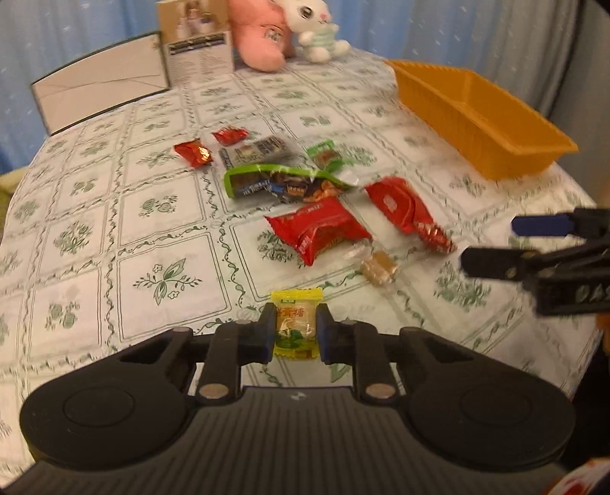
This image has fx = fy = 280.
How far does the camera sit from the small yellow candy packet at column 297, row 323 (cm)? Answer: 14 cm
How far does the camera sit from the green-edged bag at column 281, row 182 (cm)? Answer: 23 cm
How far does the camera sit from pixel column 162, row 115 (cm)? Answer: 36 cm
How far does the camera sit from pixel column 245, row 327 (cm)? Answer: 10 cm
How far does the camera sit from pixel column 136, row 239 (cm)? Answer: 22 cm
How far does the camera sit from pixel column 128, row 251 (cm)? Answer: 21 cm
